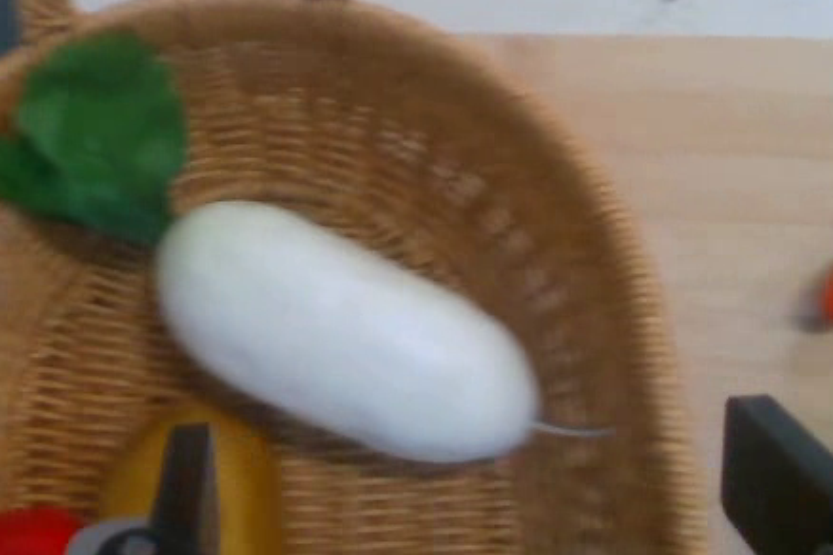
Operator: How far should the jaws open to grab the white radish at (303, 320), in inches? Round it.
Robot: about 2 in
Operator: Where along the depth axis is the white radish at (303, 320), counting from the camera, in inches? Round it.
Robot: about 14 in
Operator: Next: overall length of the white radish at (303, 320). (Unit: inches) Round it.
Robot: about 5 in
